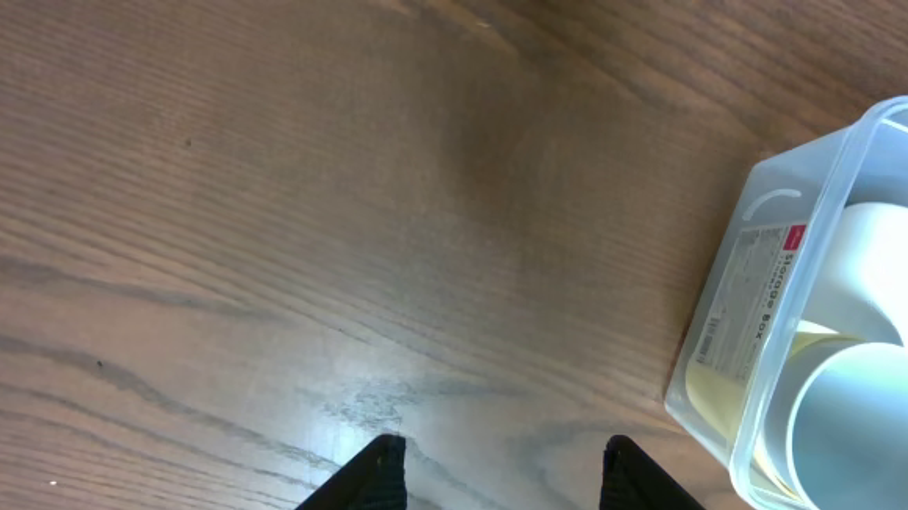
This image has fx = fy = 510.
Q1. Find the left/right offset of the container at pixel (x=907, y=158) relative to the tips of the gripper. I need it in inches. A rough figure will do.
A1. Right: 7 inches.

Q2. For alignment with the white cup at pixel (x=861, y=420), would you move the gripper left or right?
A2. Right.

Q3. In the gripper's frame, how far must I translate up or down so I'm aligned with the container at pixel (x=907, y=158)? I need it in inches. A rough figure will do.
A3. Up: 1 inch.

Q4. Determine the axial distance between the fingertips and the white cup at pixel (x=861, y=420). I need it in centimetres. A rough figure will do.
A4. 10 centimetres.

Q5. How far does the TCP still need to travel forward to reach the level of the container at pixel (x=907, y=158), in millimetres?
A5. 162 millimetres.

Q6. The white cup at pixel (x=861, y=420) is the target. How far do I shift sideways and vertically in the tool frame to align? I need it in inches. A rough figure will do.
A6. Go 6 inches to the right and 3 inches down.

